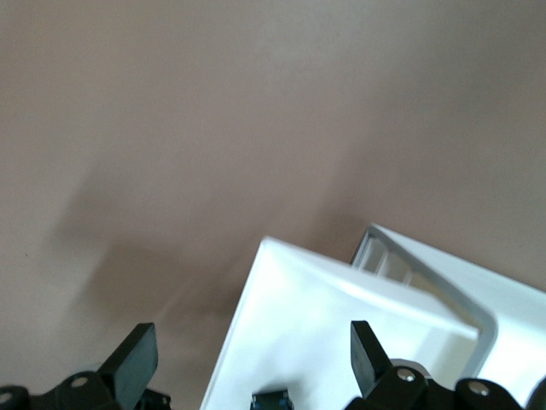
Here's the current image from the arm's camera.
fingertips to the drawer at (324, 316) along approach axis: 108 millimeters
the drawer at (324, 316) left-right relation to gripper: right
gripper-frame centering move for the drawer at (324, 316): right 53 millimeters, down 45 millimeters
